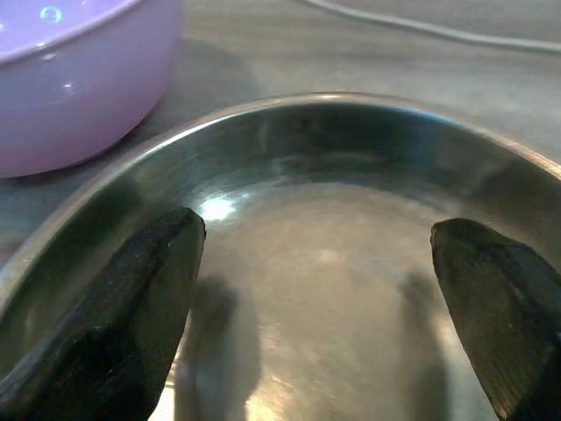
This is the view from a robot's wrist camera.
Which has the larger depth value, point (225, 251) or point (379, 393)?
Point (225, 251)
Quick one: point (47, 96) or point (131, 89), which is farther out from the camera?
Point (131, 89)
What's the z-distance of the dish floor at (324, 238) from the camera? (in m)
Roughly 0.121 metres
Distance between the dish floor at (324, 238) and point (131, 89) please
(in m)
Roughly 0.085 metres
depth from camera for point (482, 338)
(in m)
Roughly 0.074 metres
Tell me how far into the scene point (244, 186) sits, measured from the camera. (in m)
Roughly 0.127 metres
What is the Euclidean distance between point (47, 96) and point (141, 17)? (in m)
Roughly 0.036 metres
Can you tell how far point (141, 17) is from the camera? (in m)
Roughly 0.107 metres
